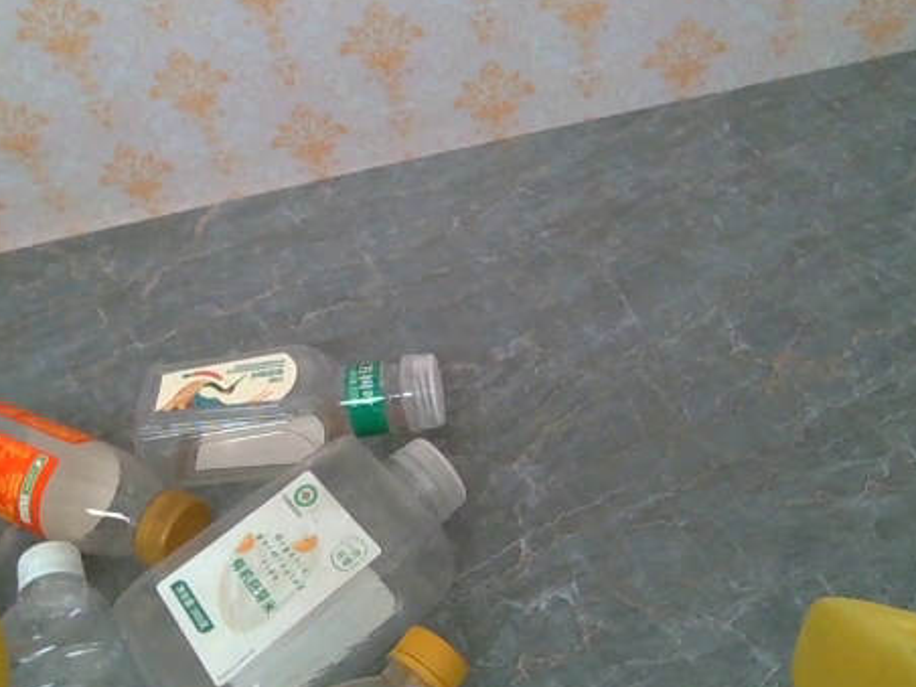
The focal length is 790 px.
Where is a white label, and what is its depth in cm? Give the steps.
Location: (252, 586)
Endpoints: (187, 636), (348, 513)
Span in the image = √((348 - 187)² + (636 - 513)²) = 203 px
Physical span ≈ 8.5 cm
Distance = focal length × physical span / span in the image = 790 × 8.5 / 203 = 33.1 cm
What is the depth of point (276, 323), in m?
0.529
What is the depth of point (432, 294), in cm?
51.7
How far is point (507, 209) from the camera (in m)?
0.558
